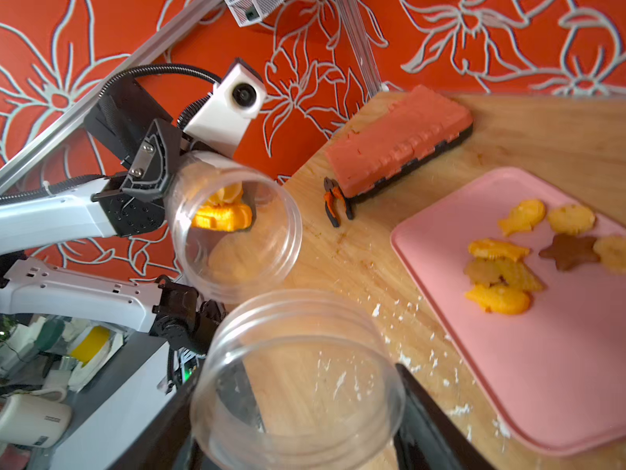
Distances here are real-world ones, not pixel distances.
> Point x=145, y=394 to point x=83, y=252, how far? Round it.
0.36 metres.
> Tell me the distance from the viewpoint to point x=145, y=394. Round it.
0.54 metres.
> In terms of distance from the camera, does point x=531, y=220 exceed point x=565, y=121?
No.
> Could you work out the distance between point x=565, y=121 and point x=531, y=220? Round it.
0.21 metres.
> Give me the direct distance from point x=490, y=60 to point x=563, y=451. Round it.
0.62 metres.
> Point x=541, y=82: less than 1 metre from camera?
Yes.
